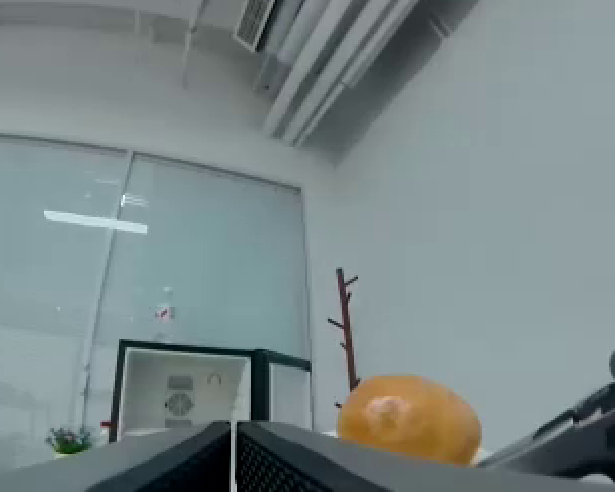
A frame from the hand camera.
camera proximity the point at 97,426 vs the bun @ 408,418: bun @ 408,418
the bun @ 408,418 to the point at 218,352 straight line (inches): 29.8
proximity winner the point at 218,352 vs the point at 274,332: point at 218,352
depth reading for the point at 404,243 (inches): 58.9
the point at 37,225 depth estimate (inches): 42.6
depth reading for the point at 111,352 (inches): 41.7
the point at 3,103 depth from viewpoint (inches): 46.8
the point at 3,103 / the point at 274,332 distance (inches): 85.0
